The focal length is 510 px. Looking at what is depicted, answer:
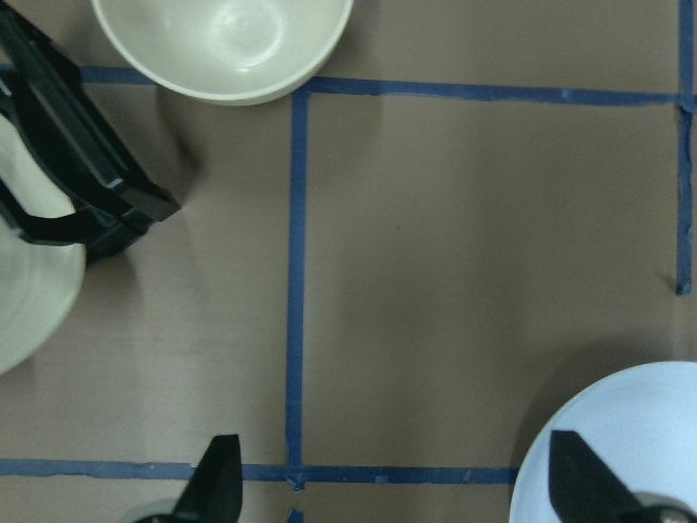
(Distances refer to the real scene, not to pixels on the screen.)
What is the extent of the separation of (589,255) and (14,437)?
1.210 feet

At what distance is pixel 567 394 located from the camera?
0.321 metres

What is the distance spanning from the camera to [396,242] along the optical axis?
318 millimetres

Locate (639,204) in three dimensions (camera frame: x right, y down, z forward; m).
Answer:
(0.182, -0.036, 0.328)

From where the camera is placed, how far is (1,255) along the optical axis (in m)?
0.300

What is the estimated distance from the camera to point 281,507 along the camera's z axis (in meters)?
0.307

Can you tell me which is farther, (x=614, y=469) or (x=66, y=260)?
(x=614, y=469)

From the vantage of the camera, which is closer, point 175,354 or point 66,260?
point 66,260

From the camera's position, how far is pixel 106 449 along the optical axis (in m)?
0.305

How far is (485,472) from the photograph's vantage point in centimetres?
31.6

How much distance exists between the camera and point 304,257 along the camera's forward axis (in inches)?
12.36

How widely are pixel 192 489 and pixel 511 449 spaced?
252mm

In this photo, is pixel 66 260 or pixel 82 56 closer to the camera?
pixel 66 260

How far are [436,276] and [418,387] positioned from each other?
7.0 centimetres

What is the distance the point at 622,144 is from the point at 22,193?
0.371 m

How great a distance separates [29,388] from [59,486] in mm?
61

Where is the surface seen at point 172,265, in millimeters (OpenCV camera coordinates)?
(-113, 3, 311)

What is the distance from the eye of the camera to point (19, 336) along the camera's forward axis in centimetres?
28.0

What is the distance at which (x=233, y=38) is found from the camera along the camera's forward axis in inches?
12.57

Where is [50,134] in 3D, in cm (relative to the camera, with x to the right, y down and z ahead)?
(-16.2, -6.7, 26.8)

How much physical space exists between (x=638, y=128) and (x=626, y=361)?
0.151 metres
